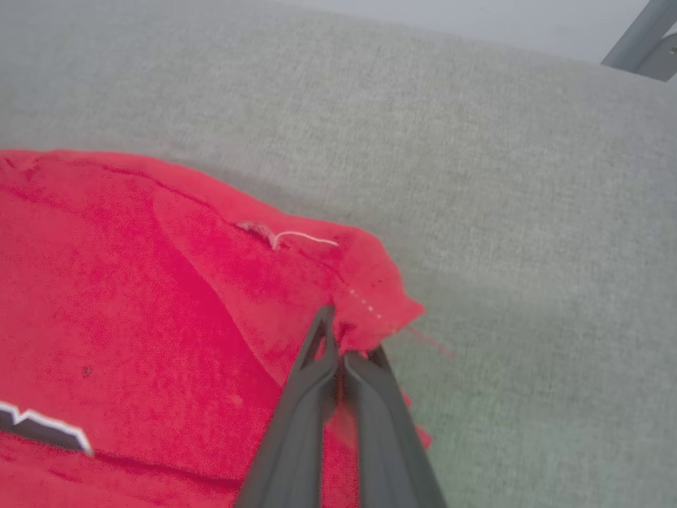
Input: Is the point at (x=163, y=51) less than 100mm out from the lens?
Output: no
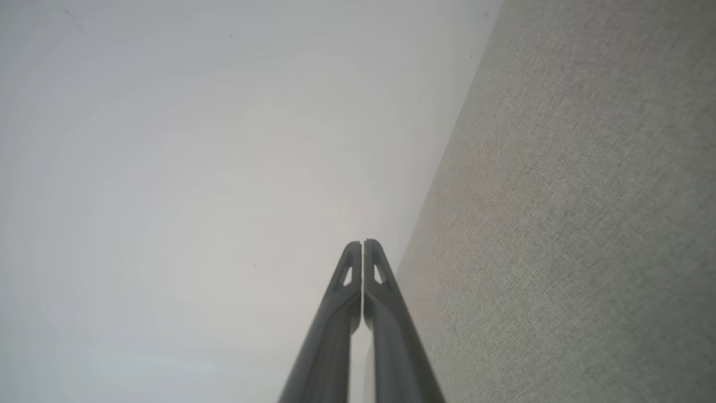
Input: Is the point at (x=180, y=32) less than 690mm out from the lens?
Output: yes
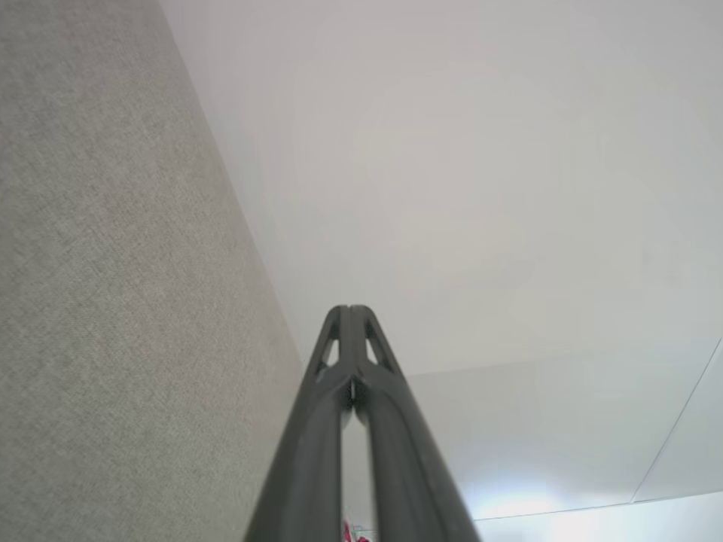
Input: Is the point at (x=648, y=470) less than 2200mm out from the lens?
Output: yes
